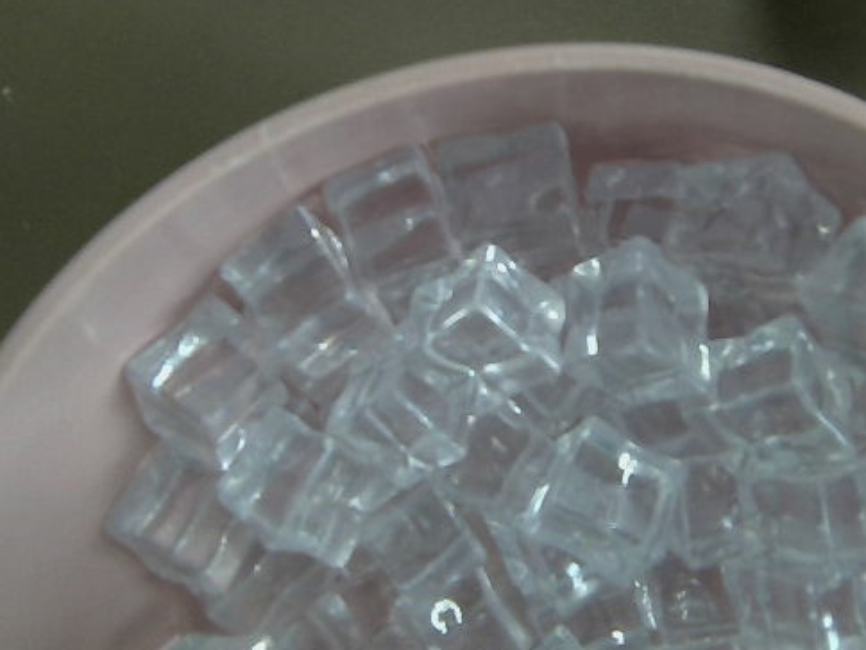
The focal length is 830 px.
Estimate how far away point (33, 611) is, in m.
0.15
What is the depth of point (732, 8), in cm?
21.1
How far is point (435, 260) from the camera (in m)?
0.16
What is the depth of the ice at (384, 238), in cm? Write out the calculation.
True size ≈ 2.0 cm
Opposite edges: (347, 255), (446, 212)
Apparent size = √((446 − 347)² + (255 − 212)²) = 108 px
Distance = focal length × true size ÷ apparent size = 830 × 2.0 ÷ 108 = 15.4 cm
